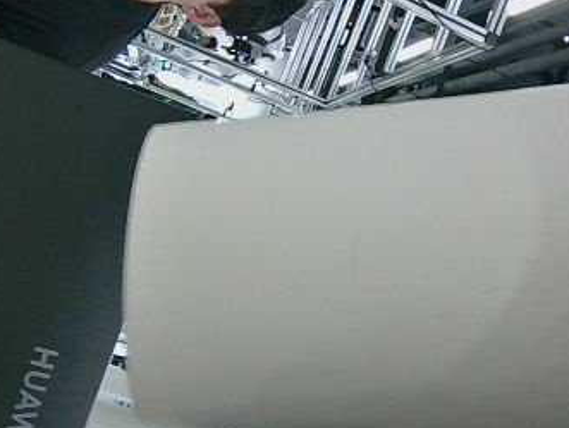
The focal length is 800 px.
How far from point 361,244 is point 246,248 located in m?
0.019

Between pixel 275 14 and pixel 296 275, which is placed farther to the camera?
pixel 275 14

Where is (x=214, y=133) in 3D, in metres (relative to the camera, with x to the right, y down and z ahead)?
(-0.013, -0.015, 0.145)

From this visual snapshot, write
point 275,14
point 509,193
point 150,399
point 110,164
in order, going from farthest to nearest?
point 275,14 > point 110,164 > point 150,399 > point 509,193

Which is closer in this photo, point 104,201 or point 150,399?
point 150,399

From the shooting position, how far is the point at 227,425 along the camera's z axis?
0.147m

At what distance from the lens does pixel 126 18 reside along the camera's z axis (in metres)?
1.345

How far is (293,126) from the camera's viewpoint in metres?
0.141

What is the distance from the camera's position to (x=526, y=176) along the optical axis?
0.391 feet

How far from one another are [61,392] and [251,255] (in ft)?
1.903

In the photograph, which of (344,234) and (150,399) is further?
(150,399)

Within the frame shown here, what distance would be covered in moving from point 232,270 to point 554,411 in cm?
5.5

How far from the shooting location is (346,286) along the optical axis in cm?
12.4

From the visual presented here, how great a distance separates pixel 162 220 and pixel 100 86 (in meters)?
0.514

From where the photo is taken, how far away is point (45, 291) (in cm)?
64.7

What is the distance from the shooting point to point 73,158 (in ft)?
2.069

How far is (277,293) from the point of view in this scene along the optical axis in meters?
0.129

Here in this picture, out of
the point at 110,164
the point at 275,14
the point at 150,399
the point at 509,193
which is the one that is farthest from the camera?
the point at 275,14

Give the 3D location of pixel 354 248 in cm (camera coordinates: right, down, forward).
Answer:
(1.1, 0.5, 12.5)

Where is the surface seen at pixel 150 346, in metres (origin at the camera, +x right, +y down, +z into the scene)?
(-0.023, 0.023, 0.140)

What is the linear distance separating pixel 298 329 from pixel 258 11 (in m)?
1.220

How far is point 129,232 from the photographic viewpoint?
139 mm
